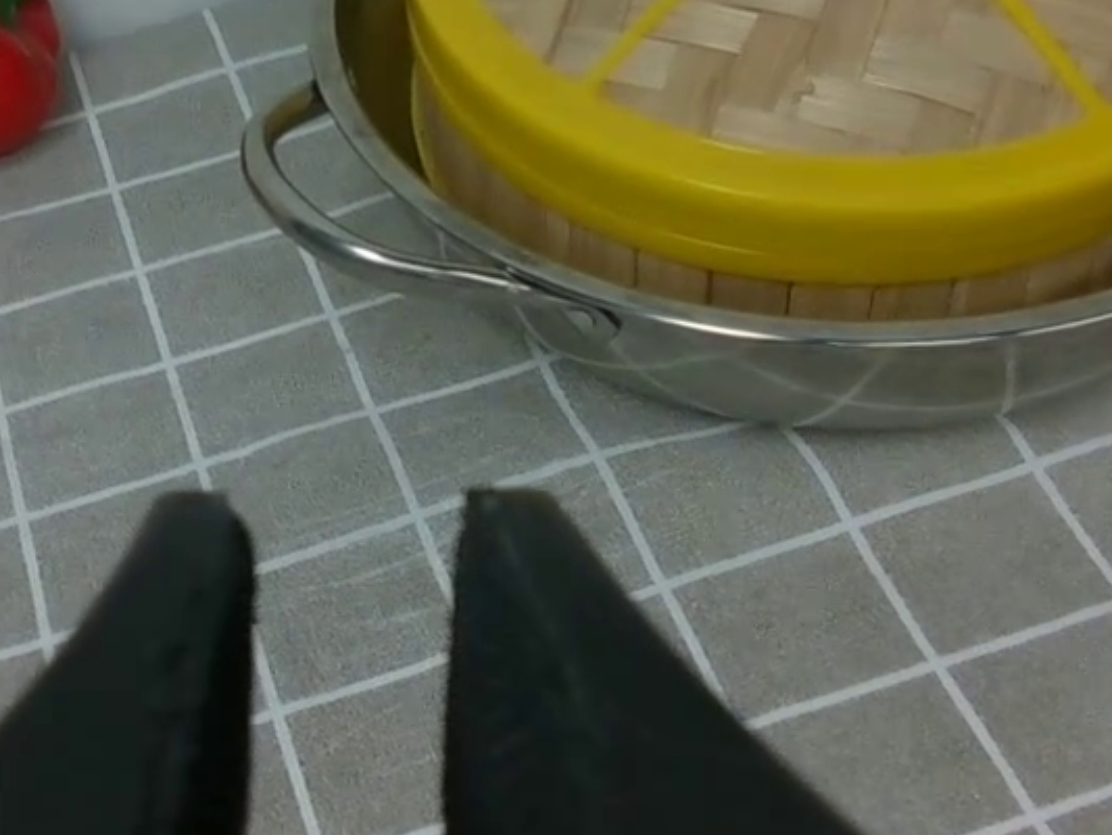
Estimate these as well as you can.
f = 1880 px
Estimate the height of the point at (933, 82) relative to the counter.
Its height is 8.9 cm.
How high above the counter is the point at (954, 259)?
Its height is 6.3 cm.
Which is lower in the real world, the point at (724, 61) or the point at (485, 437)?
It's the point at (485, 437).
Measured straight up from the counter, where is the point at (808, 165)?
Its height is 8.5 cm.
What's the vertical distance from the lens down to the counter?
The camera is at 36.5 cm.
